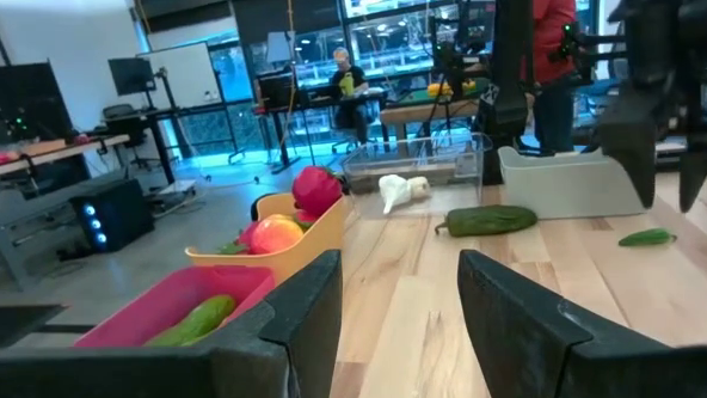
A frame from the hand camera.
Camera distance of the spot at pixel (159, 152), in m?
4.410 m
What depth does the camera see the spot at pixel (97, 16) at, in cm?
420.1 cm
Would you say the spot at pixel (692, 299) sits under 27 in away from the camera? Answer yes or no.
yes
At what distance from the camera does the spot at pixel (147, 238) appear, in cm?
355.5 cm
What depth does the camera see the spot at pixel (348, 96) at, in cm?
387.2 cm
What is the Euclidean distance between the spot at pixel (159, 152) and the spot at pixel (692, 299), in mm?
4814 mm
